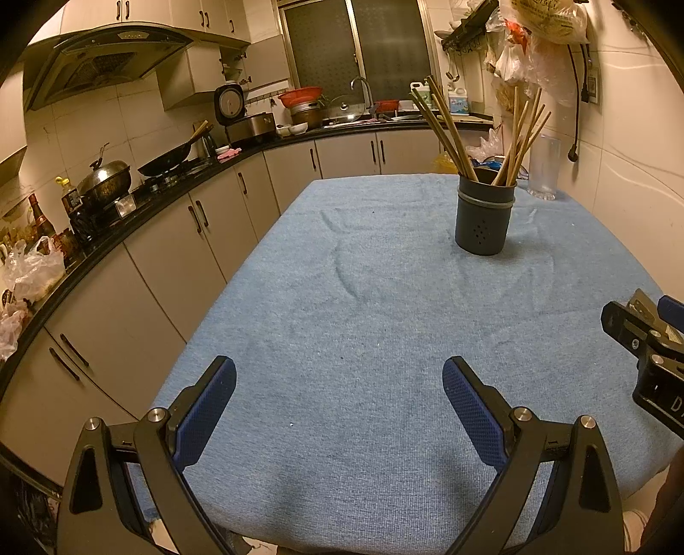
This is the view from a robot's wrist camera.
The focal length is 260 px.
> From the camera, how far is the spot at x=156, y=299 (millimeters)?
768
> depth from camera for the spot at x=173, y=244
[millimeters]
848
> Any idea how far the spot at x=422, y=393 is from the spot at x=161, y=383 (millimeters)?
965
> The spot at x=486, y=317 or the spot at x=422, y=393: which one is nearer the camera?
spot at x=422, y=393
